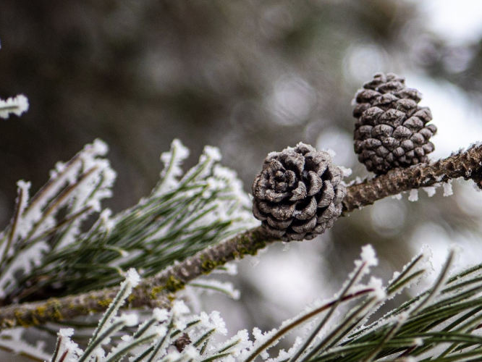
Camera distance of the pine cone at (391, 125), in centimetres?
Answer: About 21.9 centimetres from the camera.
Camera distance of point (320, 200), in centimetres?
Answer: About 20.8 centimetres from the camera.
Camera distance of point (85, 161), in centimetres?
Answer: About 27.1 centimetres from the camera.
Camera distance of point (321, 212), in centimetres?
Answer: About 21.0 centimetres from the camera.
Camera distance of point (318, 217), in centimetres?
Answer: About 20.9 centimetres from the camera.
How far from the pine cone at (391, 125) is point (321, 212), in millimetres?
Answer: That's roughly 48 millimetres.
